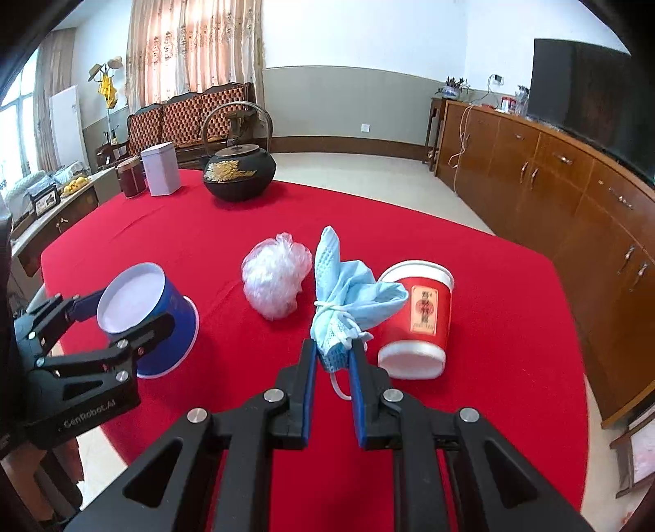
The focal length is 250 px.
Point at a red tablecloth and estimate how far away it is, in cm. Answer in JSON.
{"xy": [205, 229], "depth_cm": 36.7}
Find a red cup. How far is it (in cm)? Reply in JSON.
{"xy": [418, 315], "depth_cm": 17.6}
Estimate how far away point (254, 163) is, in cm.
40.0
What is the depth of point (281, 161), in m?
2.156
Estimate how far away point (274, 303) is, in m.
0.220
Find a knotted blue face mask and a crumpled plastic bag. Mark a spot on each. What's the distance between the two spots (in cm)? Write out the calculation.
Knotted blue face mask: pixel (342, 311), depth ~ 12.5 cm
Crumpled plastic bag: pixel (275, 282), depth ~ 22.2 cm
Offset across the image ~ 5.7 cm
Depth offset = 22.2 - 12.5 = 9.7 cm
Distance = sqrt(offset across the image**2 + depth offset**2) = sqrt(5.7**2 + 9.7**2) = 11.3 cm
